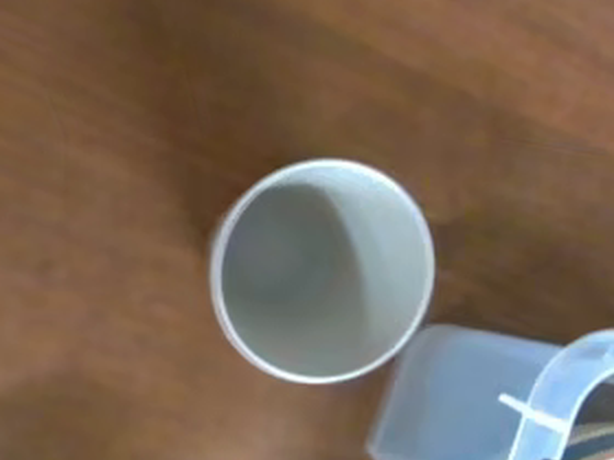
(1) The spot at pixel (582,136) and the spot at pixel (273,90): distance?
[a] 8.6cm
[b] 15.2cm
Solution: [b]
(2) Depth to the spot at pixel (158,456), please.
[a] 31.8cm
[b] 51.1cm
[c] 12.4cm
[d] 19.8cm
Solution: [a]
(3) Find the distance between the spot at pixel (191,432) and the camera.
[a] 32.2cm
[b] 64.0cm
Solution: [a]
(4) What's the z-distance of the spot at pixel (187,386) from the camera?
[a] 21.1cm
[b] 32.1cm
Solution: [b]
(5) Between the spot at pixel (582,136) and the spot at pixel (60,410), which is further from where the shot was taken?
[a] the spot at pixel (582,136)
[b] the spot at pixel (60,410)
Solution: [a]
